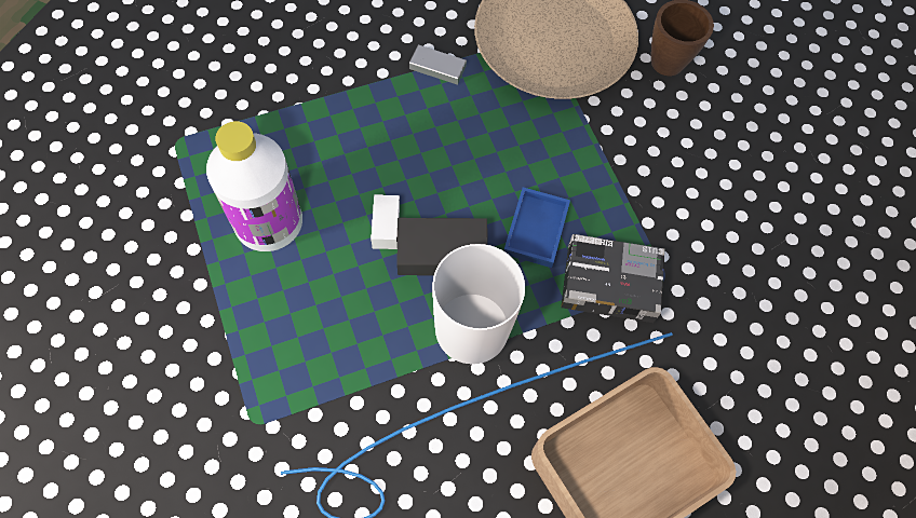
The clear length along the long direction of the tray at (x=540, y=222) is 6.4 cm.
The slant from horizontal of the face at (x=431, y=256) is 0 degrees.
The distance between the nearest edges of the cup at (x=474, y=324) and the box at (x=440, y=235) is 1.8 cm.
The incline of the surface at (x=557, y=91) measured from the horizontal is 27 degrees.
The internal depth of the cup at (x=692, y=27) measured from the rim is 6.0 cm.
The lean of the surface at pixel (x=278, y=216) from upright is 0 degrees.
